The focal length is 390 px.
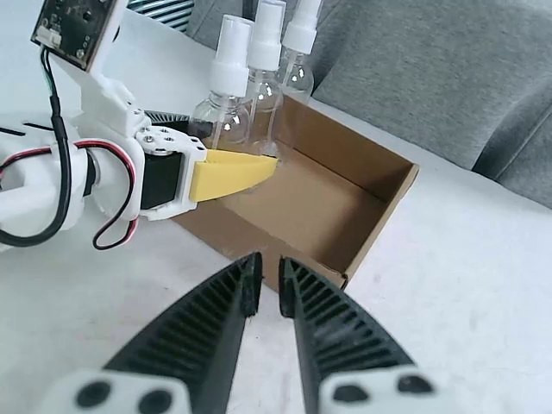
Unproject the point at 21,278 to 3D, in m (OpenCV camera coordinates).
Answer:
(-0.156, 0.042, 0.231)

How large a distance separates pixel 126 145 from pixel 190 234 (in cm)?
12.4

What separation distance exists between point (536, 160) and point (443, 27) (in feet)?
0.560

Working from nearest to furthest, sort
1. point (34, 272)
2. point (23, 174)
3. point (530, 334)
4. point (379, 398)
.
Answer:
point (379, 398), point (23, 174), point (34, 272), point (530, 334)

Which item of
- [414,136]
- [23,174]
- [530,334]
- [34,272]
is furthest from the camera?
[414,136]

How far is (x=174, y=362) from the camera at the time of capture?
8.4cm

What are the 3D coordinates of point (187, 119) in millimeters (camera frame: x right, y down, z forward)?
(-68, -62, 274)

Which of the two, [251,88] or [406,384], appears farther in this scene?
[251,88]

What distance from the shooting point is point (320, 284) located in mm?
119

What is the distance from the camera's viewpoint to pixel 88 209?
0.279 metres

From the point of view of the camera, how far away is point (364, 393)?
0.073 m

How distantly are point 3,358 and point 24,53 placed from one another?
31.8cm

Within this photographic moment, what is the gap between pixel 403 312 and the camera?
297 millimetres

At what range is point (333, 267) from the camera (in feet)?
1.002

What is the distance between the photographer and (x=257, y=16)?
25.4 cm

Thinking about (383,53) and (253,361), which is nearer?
(253,361)

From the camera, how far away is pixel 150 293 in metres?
0.248

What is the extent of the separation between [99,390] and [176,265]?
0.201 m

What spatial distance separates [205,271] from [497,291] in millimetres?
254

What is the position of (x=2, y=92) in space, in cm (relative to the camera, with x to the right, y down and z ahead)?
(-24.5, -9.9, 33.6)

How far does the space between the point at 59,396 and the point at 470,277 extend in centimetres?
34.6

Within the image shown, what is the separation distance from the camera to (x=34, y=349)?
0.679ft

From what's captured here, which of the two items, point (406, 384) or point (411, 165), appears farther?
point (411, 165)
